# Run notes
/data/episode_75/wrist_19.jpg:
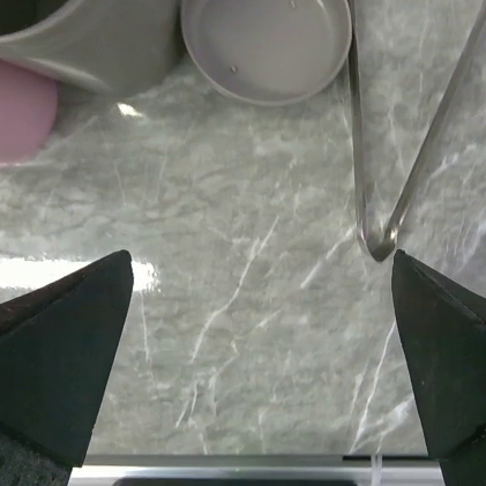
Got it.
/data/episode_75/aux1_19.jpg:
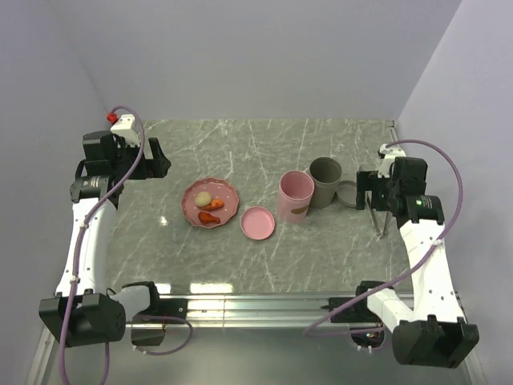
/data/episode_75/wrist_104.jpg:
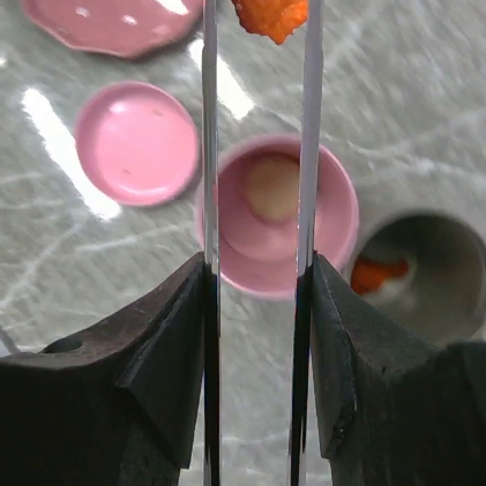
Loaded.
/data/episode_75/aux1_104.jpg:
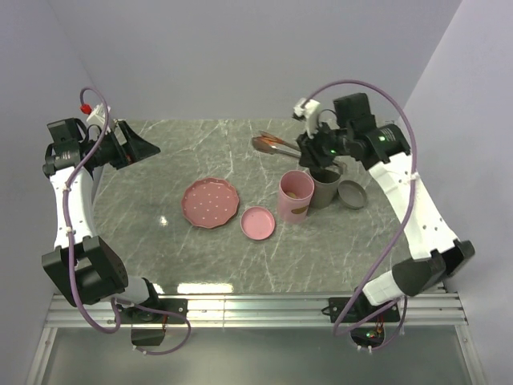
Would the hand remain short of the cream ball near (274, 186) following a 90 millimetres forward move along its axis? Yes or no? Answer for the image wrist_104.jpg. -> yes
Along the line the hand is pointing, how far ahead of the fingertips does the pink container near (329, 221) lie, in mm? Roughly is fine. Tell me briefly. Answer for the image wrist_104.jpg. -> 117 millimetres more.
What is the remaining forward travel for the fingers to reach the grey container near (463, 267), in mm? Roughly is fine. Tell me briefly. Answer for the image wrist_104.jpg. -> 109 millimetres more.
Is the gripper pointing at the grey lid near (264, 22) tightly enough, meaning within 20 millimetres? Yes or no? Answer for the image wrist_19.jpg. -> no
